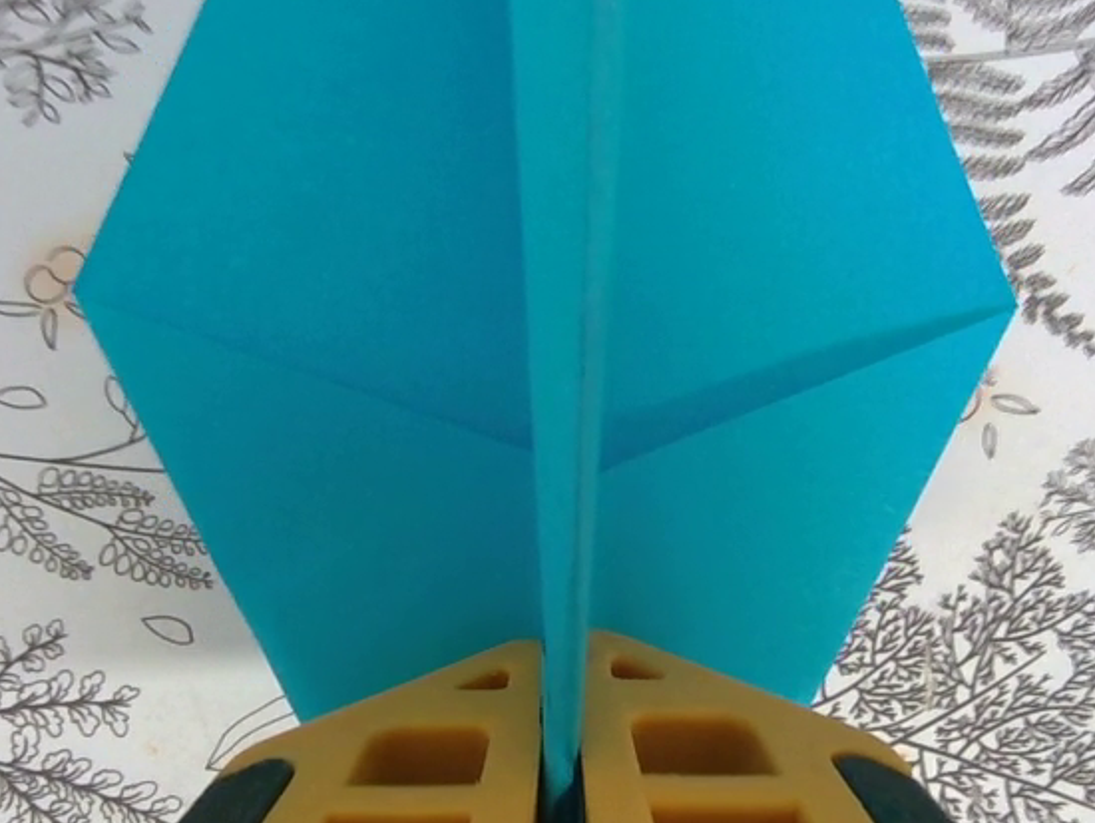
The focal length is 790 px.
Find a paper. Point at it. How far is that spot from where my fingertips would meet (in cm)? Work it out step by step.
Where the fingertips would meet: pixel (560, 673), depth ≈ 9.3 cm
Paper: pixel (510, 301), depth ≈ 8.2 cm
Ahead = object depth - fingertip depth = 8.2 - 9.3 = -1.1 cm
Right of the fingertips ≈ -0.5 cm
Down from the fingertips ≈ -4.3 cm
Straight-line distance = √(ahead² + right² + down²) = √((-1.1)² + (-0.5)² + (-4.3)²) = 4.5 cm
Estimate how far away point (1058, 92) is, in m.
0.119
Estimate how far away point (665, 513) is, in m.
0.089
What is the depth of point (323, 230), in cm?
8.1
